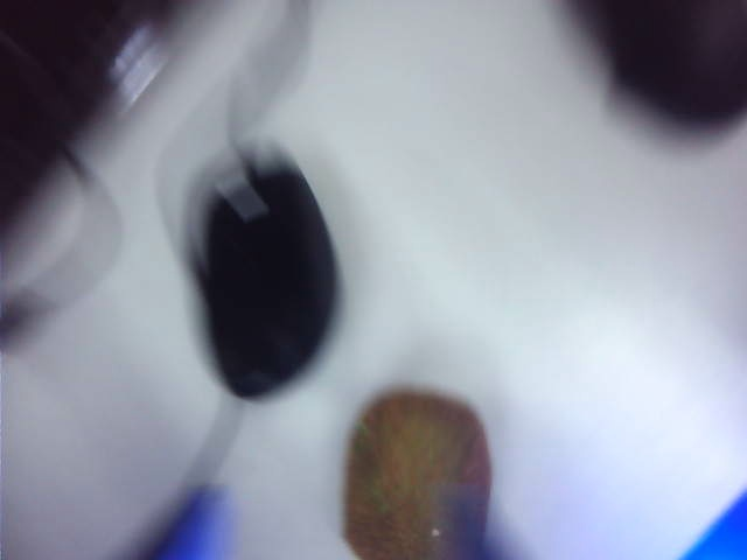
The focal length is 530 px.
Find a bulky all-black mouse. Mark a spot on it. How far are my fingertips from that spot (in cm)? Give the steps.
Where the fingertips would meet: pixel (331, 493), depth ~ 9.5 cm
Bulky all-black mouse: pixel (265, 268), depth ~ 21.8 cm
Forward = object depth - fingertip depth = 21.8 - 9.5 = 12.3 cm
Right of the fingertips ~ -3.9 cm
Down from the fingertips ~ -4.3 cm
Distance = sqrt(forward**2 + right**2 + down**2) = sqrt(12.3**2 + (-3.9)**2 + (-4.3)**2) = 13.6 cm
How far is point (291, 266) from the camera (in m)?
0.216
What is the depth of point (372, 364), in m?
0.245
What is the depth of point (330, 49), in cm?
27.0
